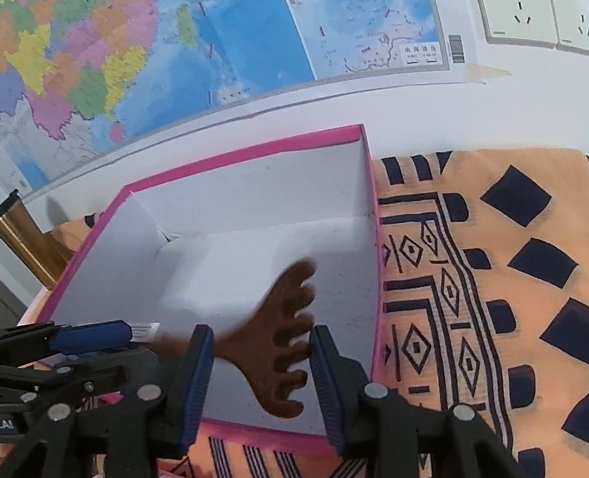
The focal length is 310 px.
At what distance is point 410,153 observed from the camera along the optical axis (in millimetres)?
291

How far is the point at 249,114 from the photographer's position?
0.995ft

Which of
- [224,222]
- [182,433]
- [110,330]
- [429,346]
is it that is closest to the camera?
[182,433]

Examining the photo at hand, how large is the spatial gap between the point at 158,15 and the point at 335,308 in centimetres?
33.6

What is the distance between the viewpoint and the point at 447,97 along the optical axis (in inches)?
9.57

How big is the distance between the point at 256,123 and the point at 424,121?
0.172 meters

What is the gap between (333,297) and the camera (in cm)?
26.3

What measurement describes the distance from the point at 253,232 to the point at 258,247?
2.4 centimetres

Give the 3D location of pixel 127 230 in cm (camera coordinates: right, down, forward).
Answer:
(-19.9, -1.3, 33.1)

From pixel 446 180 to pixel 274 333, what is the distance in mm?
233

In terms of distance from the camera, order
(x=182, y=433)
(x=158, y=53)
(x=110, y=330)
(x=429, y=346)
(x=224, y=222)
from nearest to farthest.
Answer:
(x=182, y=433)
(x=110, y=330)
(x=429, y=346)
(x=158, y=53)
(x=224, y=222)

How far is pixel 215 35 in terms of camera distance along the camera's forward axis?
245 millimetres

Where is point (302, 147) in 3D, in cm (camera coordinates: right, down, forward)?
(0.8, -8.2, 26.8)

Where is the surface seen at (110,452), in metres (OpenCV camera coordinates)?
(-0.040, 0.048, 0.047)

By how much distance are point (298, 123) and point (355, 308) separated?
0.188 m

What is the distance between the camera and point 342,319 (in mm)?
246

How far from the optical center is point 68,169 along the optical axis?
16.13 inches

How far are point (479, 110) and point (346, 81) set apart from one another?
13.4 centimetres

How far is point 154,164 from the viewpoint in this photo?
0.373m

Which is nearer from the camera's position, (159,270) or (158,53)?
(158,53)

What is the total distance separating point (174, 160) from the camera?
0.363 m

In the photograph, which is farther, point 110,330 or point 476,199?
point 476,199

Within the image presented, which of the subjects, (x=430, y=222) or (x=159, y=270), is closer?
(x=430, y=222)
